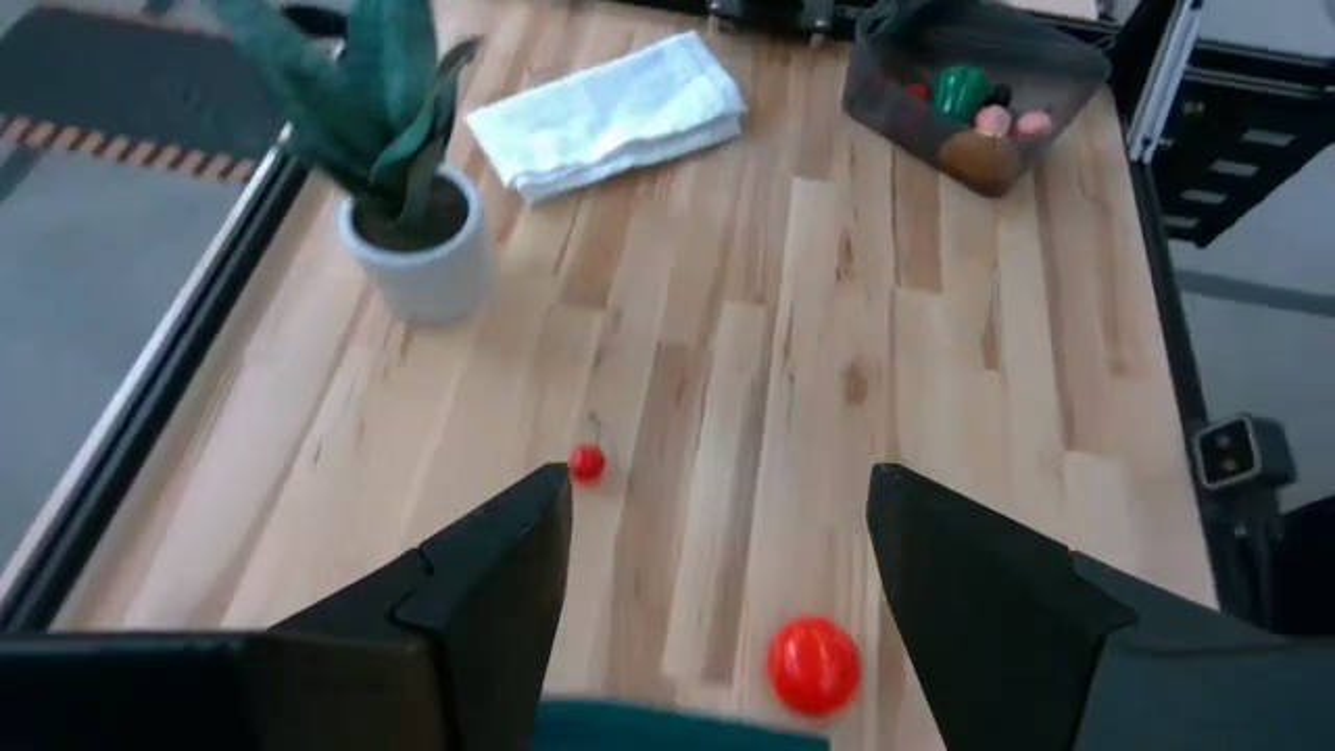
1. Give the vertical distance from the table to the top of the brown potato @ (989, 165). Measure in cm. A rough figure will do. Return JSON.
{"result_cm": 4}
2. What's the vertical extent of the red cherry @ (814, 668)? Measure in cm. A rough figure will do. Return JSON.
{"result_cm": 4}
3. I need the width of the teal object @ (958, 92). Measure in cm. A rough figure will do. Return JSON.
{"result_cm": 4}
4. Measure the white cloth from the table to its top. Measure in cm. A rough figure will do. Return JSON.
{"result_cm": 2}
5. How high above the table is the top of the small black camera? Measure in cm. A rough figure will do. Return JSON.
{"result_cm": 6}
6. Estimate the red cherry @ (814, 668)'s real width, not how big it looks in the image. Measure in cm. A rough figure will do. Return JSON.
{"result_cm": 5}
